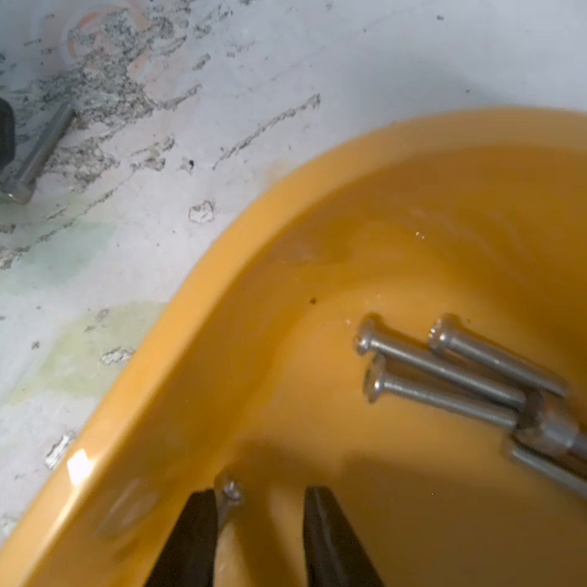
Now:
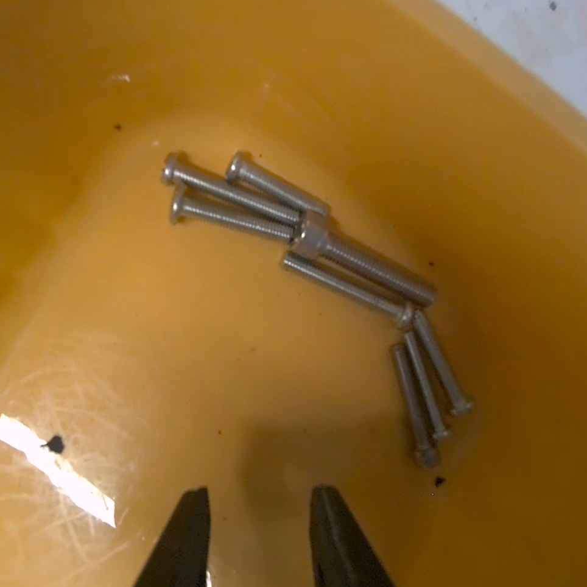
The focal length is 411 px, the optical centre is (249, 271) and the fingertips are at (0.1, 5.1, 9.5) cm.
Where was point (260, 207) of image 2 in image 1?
[476, 384]
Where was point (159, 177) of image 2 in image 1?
[353, 346]
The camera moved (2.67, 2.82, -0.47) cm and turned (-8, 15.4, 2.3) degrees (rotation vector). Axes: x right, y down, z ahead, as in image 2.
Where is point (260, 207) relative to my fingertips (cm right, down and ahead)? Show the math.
In image 1: (476, 384)
Lens distortion: small, but non-square pixels can throw off triangulation
Depth ≈ 12.6 cm
Right of the camera ≈ 0.3 cm
Down from the camera ≈ -1.8 cm
From the fingertips = (right, down, depth) − fingertips = (0.3, -1.8, 12.6) − (0.1, 5.1, 9.5) = (0.2, -6.9, 3.1) cm
Between the fingers? no
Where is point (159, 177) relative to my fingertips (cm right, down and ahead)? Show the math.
In image 1: (353, 346)
Lens distortion: small, but non-square pixels can throw off triangulation
Depth ≈ 12.5 cm
Right of the camera ≈ -2.7 cm
Down from the camera ≈ -2.7 cm
From the fingertips = (right, down, depth) − fingertips = (-2.7, -2.7, 12.5) − (0.1, 5.1, 9.5) = (-2.8, -7.8, 3.0) cm
Between the fingers? no
